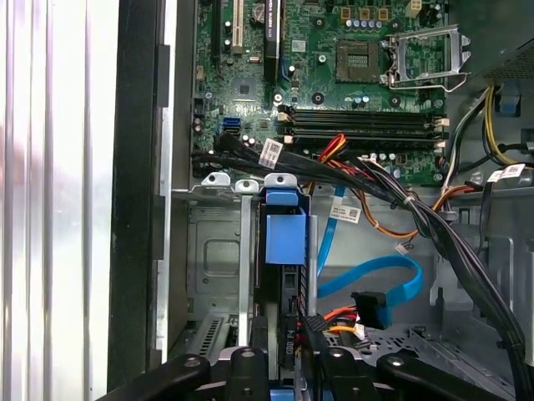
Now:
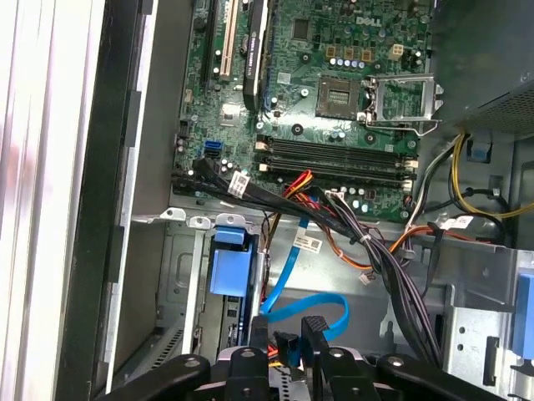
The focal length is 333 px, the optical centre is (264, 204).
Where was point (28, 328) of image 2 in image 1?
[51, 336]
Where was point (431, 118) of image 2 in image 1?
[459, 71]
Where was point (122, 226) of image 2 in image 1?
[162, 196]
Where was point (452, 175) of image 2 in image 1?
[486, 128]
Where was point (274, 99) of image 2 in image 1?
[291, 68]
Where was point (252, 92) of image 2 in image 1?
[275, 55]
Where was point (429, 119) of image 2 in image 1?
[457, 72]
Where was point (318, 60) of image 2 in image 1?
[332, 24]
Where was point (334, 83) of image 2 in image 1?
[352, 47]
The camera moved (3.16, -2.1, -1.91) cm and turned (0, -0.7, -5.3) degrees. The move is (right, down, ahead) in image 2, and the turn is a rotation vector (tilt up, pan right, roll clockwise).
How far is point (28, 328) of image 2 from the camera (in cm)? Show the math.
Match in image 1: (51, 336)
Lens distortion: small
With the camera's turn undone = (51, 336) rotated by (0, 0.7, 5.3) degrees = (46, 315)
Parallax in x = 46 - 28 = 18 px
Pixels from centre = 46 - 264 = -218 px
Depth = (focal length × move right - pixels from centre × move ahead) / parallax = (333 × 3.16 - (-218) × (-1.91)) / 18 = (1052.28 - 416.38) / 18 = 635.9 / 18 = 35.3 cm
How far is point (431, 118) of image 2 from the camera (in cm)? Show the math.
Match in image 1: (459, 71)
Lens distortion: small
With the camera's turn undone = (459, 71) rotated by (0, 0.7, 5.3) degrees = (476, 89)
Parallax in x = 476 - 431 = 45 px
Pixels from centre = 476 - 264 = 212 px
Depth = (focal length × move right - pixels from centre × move ahead) / parallax = (333 × 3.16 - 212 × (-1.91)) / 45 = (1052.28 - (-404.92)) / 45 = 1457.2 / 45 = 32.4 cm
